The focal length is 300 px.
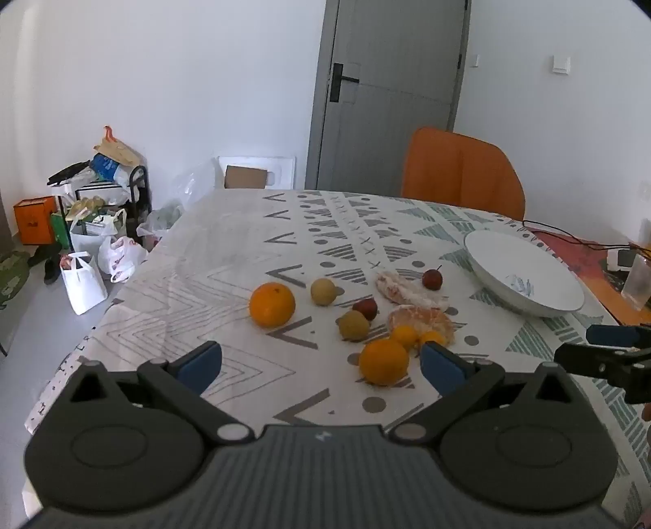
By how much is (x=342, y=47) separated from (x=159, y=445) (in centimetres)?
184.0

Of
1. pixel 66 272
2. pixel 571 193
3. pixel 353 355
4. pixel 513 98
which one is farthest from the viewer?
pixel 513 98

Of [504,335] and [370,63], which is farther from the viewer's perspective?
[370,63]

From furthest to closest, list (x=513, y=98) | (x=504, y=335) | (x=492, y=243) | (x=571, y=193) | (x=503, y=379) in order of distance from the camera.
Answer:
(x=513, y=98) > (x=571, y=193) > (x=492, y=243) > (x=504, y=335) > (x=503, y=379)

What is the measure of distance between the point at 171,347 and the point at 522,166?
1482mm

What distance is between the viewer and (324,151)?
5.541 feet

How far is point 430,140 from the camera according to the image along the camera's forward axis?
2.677 feet

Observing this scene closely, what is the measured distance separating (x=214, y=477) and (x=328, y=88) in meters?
1.796

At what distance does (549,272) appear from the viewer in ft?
1.277

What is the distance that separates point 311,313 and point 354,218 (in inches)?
9.77

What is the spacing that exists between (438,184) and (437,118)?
3.649 ft

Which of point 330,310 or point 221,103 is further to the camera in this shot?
point 221,103

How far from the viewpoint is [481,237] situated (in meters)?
0.427

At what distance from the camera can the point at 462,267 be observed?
401 mm

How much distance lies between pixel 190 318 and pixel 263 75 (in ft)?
5.346

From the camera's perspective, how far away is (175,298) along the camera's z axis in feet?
0.931

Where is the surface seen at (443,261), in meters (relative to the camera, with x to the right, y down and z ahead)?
(0.170, -0.016, 0.406)

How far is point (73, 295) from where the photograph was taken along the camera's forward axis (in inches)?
42.16

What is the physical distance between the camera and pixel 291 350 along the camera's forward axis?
0.251 meters

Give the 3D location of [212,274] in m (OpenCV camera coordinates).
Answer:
(-0.124, 0.003, 0.323)

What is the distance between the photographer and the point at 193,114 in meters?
1.468

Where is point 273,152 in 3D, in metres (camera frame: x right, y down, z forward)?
(-0.294, -0.704, 1.665)

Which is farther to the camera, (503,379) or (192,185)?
(192,185)
